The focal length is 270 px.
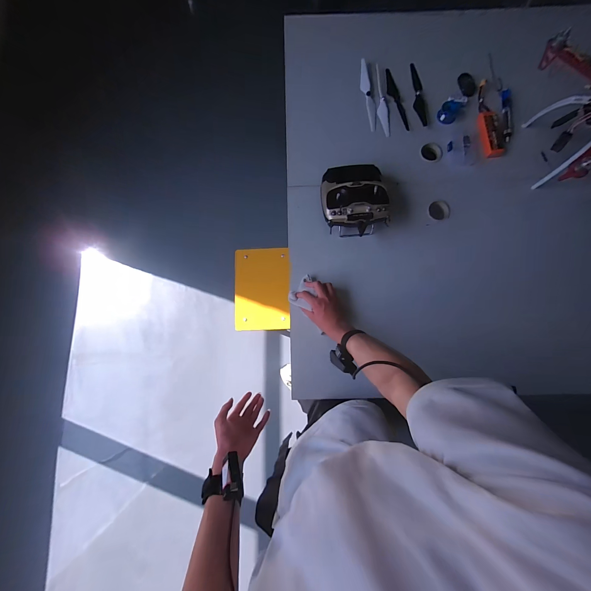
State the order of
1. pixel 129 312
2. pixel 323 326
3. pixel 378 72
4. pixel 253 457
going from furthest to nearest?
pixel 129 312 > pixel 253 457 > pixel 378 72 > pixel 323 326

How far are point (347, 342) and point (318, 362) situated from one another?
186 mm

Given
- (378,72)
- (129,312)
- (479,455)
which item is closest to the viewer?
(479,455)

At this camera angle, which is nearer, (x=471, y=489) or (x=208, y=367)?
(x=471, y=489)

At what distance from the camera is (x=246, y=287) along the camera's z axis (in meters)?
1.130

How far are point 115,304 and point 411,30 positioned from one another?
1.750m

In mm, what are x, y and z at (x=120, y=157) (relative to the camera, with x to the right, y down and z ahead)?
(-1041, -819, 1596)

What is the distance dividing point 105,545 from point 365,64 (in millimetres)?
2346

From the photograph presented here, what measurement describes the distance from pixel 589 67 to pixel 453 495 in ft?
3.338

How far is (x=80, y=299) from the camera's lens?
60.39 inches

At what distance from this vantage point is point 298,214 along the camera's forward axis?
30.36 inches

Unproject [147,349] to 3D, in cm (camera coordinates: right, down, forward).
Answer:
(-82.1, 29.9, 149.1)

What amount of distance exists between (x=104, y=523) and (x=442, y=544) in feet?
6.154

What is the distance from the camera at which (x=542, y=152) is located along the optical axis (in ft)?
2.573

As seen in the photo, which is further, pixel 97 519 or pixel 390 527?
pixel 97 519

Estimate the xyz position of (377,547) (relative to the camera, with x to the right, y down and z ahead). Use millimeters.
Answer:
(64, 197, 209)

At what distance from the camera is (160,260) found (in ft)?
5.463

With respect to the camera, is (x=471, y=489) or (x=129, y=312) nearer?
(x=471, y=489)

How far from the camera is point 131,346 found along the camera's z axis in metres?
1.475

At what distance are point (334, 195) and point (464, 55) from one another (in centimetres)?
65.6

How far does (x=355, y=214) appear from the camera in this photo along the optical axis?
69.1 centimetres

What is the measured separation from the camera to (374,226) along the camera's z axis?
760 mm

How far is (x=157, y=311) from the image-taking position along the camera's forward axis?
149.1cm
